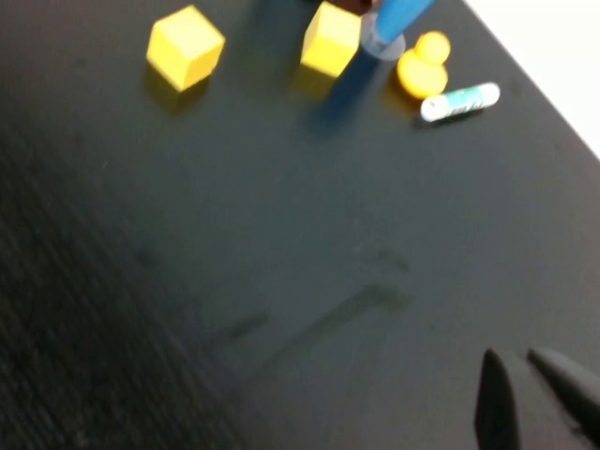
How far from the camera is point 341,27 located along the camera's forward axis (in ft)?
1.537

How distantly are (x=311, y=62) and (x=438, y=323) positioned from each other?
0.787 ft

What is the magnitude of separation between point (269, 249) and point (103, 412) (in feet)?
0.490

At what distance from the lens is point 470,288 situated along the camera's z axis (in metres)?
0.459

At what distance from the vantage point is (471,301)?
0.454m

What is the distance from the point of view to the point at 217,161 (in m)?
0.411

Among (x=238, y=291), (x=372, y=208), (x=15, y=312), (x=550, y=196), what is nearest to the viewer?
(x=15, y=312)

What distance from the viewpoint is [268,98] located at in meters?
0.454

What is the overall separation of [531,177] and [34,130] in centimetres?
43.0

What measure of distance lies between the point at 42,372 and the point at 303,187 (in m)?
0.219

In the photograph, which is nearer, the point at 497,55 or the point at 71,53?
the point at 71,53

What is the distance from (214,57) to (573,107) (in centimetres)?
40.9

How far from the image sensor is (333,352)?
0.387 meters

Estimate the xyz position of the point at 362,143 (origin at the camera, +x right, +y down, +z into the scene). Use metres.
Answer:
(0.058, -0.074, 0.475)

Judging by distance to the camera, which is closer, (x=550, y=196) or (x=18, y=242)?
(x=18, y=242)

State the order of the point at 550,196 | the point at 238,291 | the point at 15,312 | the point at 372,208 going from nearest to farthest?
the point at 15,312 < the point at 238,291 < the point at 372,208 < the point at 550,196

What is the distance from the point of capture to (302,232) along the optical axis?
416mm

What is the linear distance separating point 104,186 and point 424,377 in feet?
0.845

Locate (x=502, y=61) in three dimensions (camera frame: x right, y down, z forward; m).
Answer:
(0.220, -0.179, 0.599)

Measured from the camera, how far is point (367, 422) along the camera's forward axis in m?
0.377

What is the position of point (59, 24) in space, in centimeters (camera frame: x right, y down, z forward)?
(-16.5, -14.7, 40.6)

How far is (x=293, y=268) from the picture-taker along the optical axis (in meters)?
0.401
